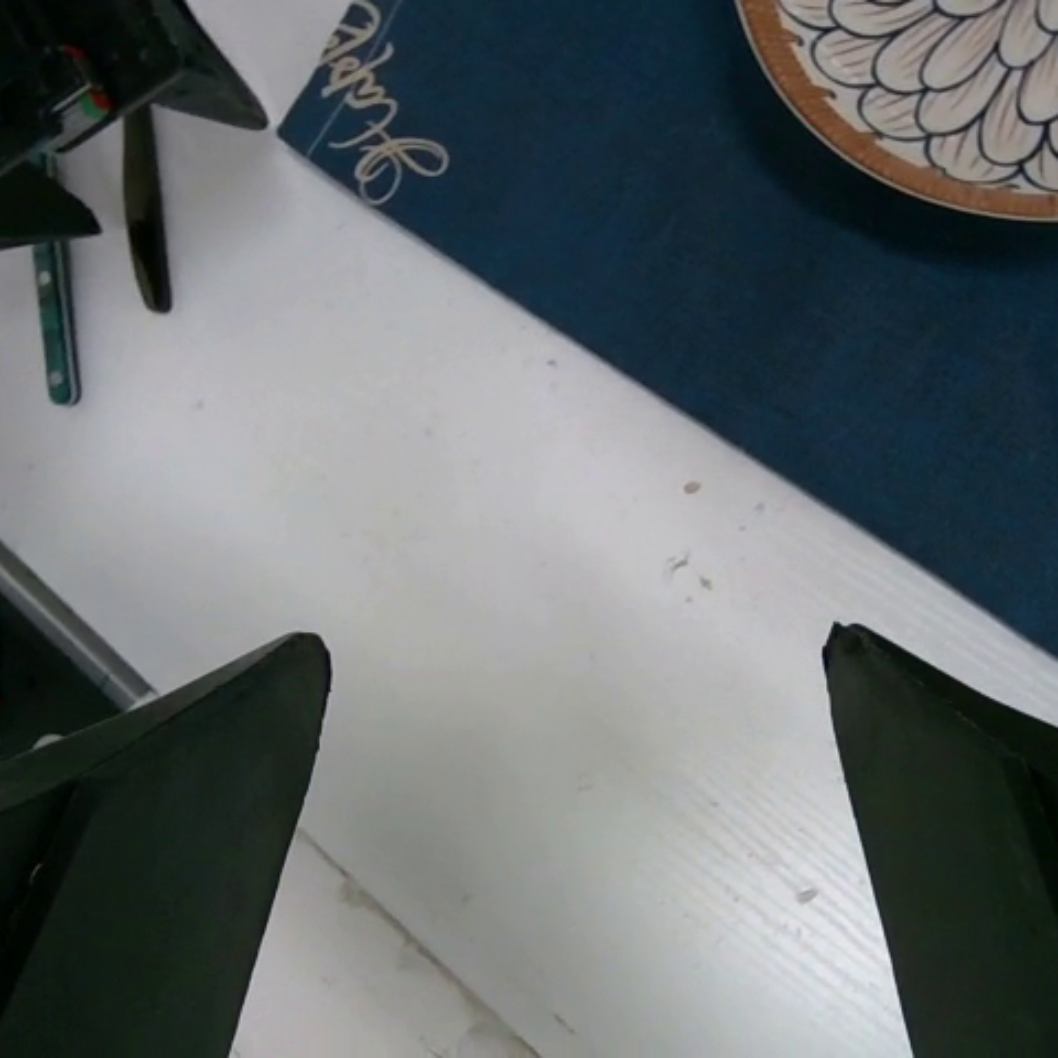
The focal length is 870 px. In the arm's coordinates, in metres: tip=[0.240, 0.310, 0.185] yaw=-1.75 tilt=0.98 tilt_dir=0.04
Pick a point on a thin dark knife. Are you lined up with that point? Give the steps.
Thin dark knife: at (139, 153)
Where the gripper would land if lowered straight down: (737, 621)
Error right in the picture ≈ -0.256 m
Error up in the picture ≈ 0.206 m
Picture right, in the arm's axes = (cos(yaw), sin(yaw)) = (cos(-1.75), sin(-1.75)) = (-0.178, -0.984)
Picture up, in the arm's axes = (-sin(yaw), cos(yaw)) = (0.984, -0.178)
Move = error right × picture right + error up × picture up = -0.256 × (-0.178, -0.984) + 0.206 × (0.984, -0.178) = (0.248, 0.215) m
New position = tip + move = (0.240, 0.310) + (0.248, 0.215) = (0.488, 0.525) m
Distance to move = √(0.248² + 0.215²) = 0.328 m
Lined up (within 0.02 m)? 0.328 ≥ 0.02, so no
